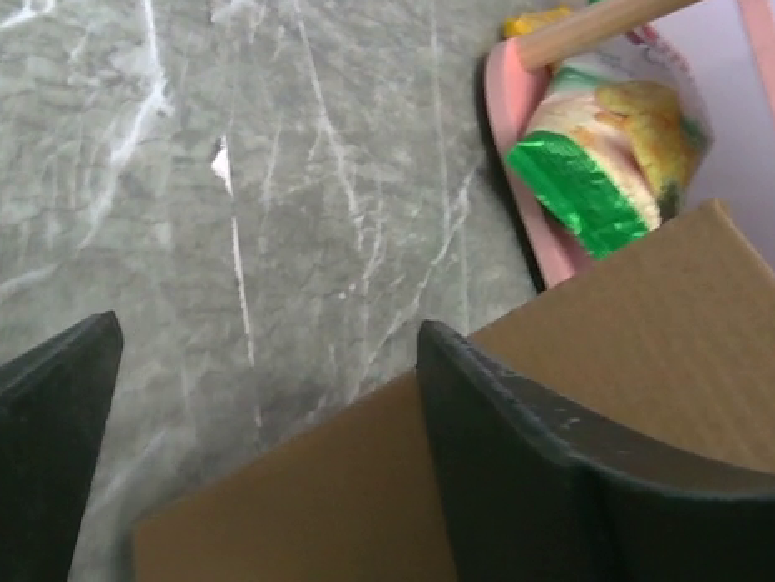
If the gripper sweeps from the far left of the camera view to the far right, does it pass the green packet seen at column 614, row 143 before or after passing its current position? after
Is the left half of the image free of the green packet seen at column 614, row 143? yes
